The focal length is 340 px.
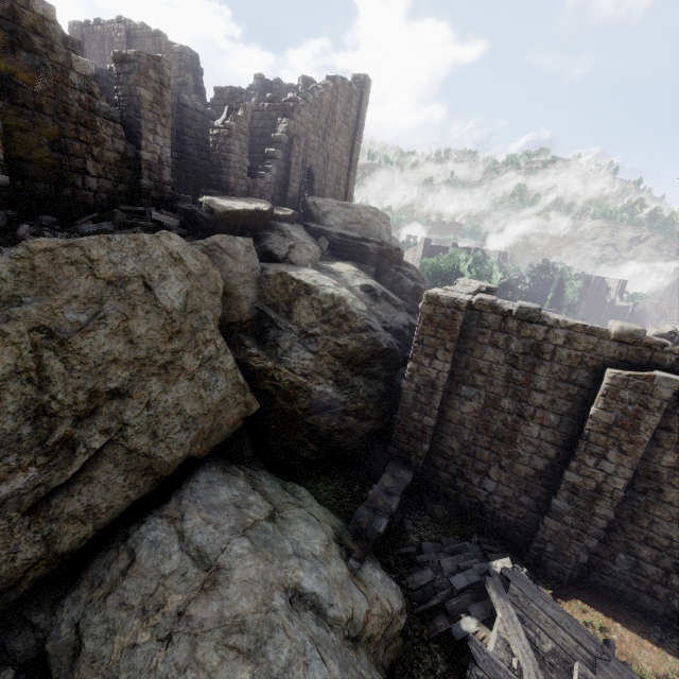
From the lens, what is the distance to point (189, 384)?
900 centimetres

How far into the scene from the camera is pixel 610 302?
231ft

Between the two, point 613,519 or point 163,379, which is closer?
point 163,379

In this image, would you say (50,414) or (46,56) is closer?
(50,414)

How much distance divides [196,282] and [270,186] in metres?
12.5

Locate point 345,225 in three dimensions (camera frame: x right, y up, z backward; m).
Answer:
(0.38, 7.44, -22.16)

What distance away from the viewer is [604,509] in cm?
919

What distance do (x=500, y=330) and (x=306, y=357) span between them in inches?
240

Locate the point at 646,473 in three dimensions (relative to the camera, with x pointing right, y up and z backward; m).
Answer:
(8.06, -3.52, -8.91)

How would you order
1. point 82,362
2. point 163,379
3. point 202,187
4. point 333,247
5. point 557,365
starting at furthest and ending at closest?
point 202,187 > point 333,247 > point 557,365 > point 163,379 > point 82,362

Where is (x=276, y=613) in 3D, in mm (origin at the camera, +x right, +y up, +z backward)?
(-1092, -4746, -5875)

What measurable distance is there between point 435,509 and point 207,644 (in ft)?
27.1

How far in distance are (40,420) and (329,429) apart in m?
8.06

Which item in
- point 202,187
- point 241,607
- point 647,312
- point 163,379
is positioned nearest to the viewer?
point 241,607

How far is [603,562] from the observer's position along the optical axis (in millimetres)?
9828

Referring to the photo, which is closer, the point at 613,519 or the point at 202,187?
the point at 613,519

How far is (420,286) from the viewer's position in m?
22.4

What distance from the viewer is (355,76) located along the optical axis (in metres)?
26.8

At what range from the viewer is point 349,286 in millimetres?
14820

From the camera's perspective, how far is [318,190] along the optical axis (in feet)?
83.0

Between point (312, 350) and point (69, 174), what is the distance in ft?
31.4

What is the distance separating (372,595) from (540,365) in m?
7.27

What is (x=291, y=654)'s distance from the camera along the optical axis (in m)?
5.34
